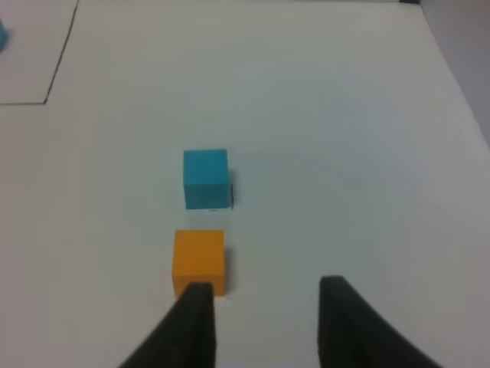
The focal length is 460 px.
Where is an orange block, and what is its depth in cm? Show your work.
Location: (197, 248)
Edge pixels: (173, 262), (224, 262)
Apparent size = 224 − 173 = 51 px
Actual size ≈ 3.9 cm
Distance from the camera = focal length × actual size ÷ apparent size = 460 × 3.9 ÷ 51 = 35.2 cm
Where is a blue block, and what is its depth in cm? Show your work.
Location: (207, 174)
Edge pixels: (205, 149), (208, 208)
Apparent size = √((208 − 205)² + (208 − 149)²) = 59 px
Actual size ≈ 5.3 cm
Distance from the camera = focal length × actual size ÷ apparent size = 460 × 5.3 ÷ 59 = 41.3 cm
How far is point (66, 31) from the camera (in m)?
0.607
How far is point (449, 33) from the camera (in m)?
0.592
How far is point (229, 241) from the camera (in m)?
0.410
